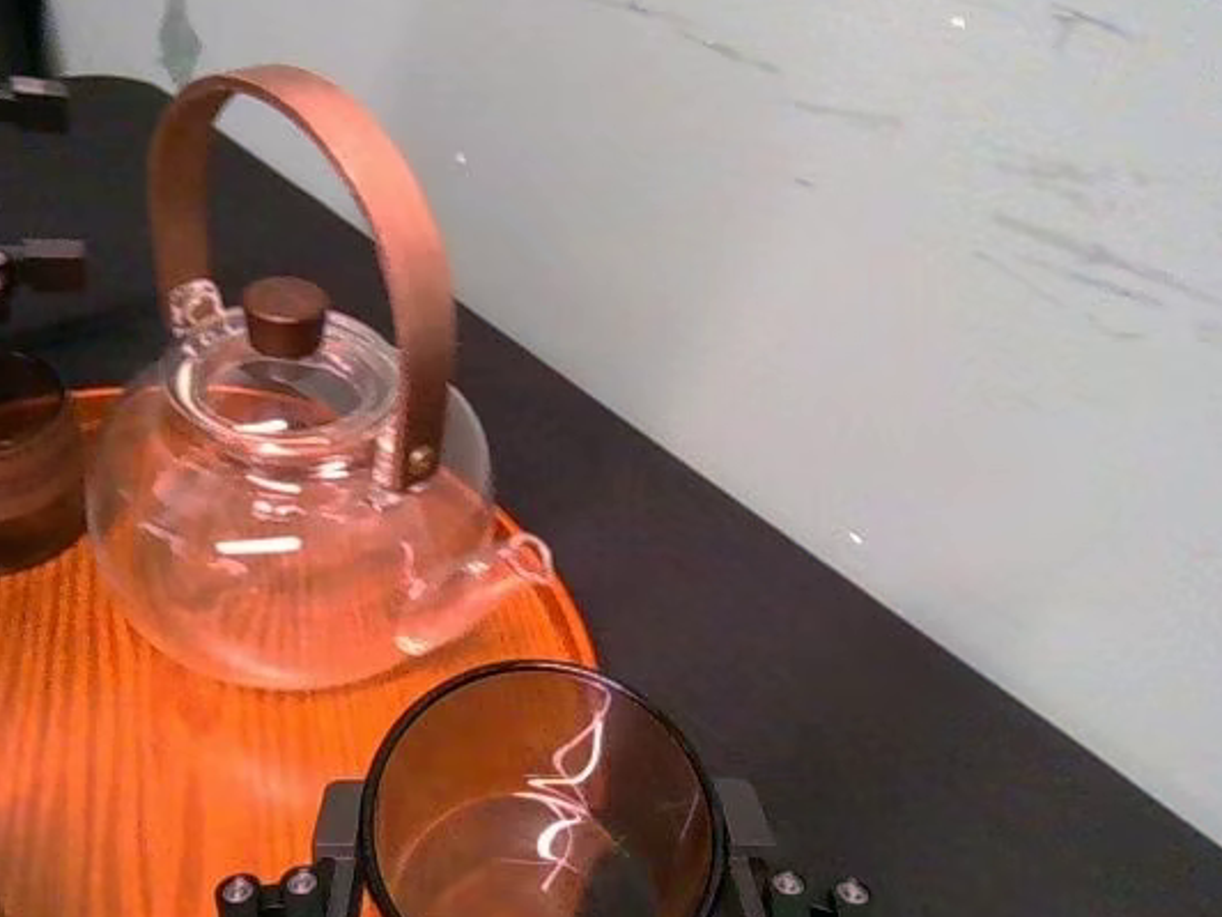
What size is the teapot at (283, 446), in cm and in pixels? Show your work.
Real size ≈ 18.5 cm
Edge pixels: (168, 110), (363, 677)
Size in the image = √((363 − 168)² + (677 − 110)²) = 600 px
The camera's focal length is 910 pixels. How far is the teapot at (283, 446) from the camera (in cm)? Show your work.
Distance from the camera = focal length × real size / size in the image = 910 × 18.5 / 600 = 28.1 cm
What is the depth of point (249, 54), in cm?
63.8
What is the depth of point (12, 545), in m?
0.33
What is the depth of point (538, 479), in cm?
43.2
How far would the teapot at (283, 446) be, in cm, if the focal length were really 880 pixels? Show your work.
Distance from the camera = focal length × real size / size in the image = 880 × 18.5 / 600 = 27.1 cm
